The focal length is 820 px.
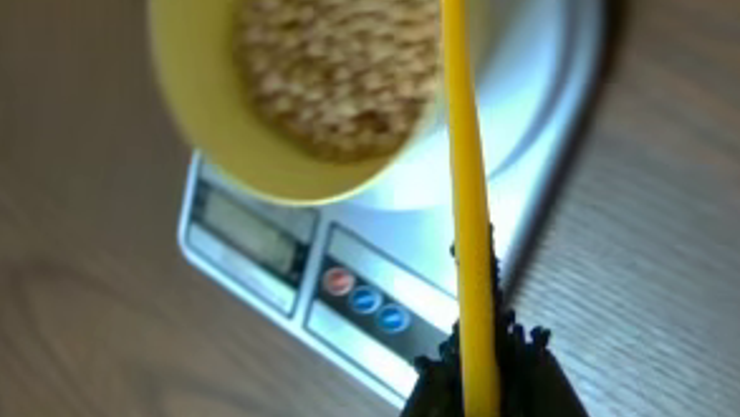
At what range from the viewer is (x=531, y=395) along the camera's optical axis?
0.080 m

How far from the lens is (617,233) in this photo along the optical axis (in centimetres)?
29.3

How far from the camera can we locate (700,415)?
0.944ft

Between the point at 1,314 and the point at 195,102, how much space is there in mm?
279

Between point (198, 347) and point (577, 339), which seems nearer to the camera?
point (577, 339)

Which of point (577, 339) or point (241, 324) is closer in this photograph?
point (577, 339)

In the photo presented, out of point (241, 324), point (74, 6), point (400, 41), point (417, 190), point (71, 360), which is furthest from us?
point (71, 360)

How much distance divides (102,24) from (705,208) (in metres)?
0.305

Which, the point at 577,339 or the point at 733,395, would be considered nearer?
the point at 733,395

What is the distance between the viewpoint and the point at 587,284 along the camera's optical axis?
0.993 ft

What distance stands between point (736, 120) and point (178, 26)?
19.4cm

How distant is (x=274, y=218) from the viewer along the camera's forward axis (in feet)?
1.163

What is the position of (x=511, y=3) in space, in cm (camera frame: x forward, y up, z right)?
(25.9, 6.7, 4.6)

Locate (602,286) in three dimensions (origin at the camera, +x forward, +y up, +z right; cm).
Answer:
(30.0, -2.9, 8.7)

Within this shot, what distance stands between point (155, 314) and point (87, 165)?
86 millimetres

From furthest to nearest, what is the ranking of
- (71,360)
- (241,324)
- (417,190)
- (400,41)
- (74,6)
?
(71,360)
(74,6)
(241,324)
(417,190)
(400,41)

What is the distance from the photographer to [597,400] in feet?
1.015

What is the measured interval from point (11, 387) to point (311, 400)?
0.219 meters

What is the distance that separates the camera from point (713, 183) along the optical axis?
270 millimetres

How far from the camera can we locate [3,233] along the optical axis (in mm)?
492

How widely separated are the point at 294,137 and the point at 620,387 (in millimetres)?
151

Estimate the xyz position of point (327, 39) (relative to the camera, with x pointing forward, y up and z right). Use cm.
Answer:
(28.6, 5.9, -1.4)

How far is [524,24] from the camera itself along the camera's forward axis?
0.848 feet
